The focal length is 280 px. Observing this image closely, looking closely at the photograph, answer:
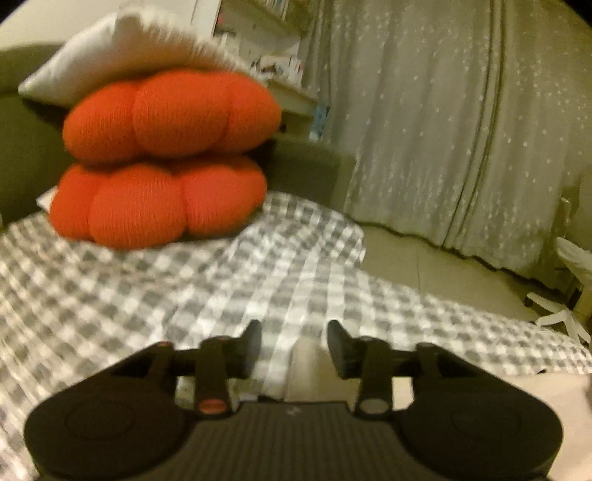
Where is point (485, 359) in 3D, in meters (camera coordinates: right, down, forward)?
(0.199, 0.101, 0.222)

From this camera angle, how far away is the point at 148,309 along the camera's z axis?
0.219 meters

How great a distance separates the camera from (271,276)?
0.307m

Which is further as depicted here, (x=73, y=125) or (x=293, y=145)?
(x=293, y=145)

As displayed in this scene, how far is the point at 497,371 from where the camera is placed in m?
0.207

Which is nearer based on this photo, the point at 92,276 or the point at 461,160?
the point at 92,276

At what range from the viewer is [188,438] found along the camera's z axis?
0.155 ft

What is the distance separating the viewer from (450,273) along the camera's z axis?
1360 mm

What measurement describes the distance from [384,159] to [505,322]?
1496 millimetres

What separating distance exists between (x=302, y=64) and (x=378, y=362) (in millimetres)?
1980

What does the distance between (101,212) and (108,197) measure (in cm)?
2.0

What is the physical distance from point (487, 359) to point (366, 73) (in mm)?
1751

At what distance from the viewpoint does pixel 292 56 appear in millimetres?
1436

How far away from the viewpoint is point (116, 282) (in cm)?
23.9

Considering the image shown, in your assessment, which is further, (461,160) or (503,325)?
(461,160)

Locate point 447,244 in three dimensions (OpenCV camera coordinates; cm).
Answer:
(101.2, -11.3, 160.4)

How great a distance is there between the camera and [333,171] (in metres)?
0.497

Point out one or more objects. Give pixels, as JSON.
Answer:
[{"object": "garment", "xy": [307, 365]}, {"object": "white pillow", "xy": [122, 48]}]
